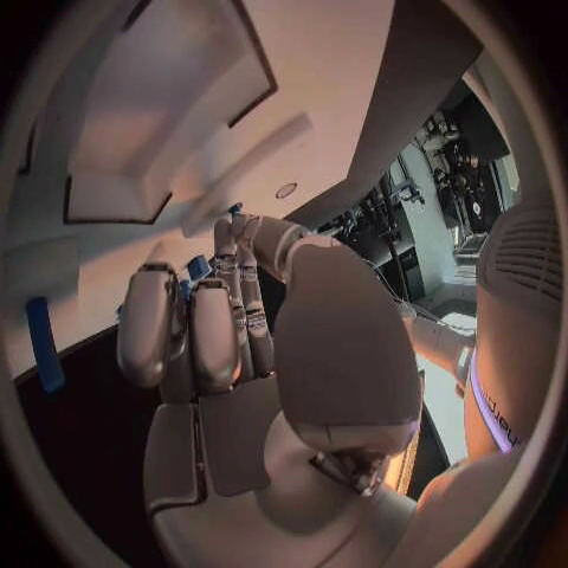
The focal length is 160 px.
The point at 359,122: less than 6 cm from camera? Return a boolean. False
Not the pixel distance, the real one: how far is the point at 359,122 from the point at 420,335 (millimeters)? Roughly 490 mm.
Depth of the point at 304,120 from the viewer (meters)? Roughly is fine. I'd say 0.07 m.
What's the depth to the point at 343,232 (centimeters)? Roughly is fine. Approximately 136 cm.
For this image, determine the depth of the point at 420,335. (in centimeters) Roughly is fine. Roughly 35 cm.
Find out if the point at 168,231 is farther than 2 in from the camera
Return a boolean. True
